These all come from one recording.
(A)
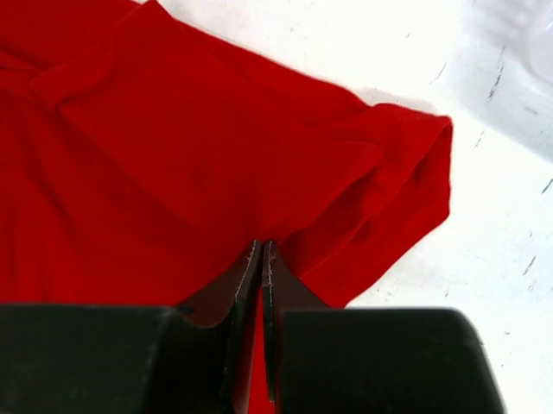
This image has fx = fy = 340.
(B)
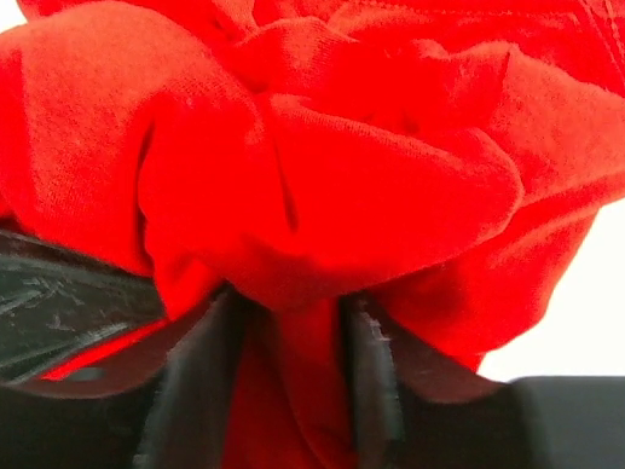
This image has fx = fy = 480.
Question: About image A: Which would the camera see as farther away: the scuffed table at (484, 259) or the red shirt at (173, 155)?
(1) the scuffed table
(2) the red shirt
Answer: (1)

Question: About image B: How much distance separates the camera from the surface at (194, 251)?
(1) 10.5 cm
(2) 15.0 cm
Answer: (1)

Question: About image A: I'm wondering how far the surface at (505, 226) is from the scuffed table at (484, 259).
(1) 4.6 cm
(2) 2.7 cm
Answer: (2)

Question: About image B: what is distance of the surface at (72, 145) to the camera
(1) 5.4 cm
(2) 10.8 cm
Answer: (2)

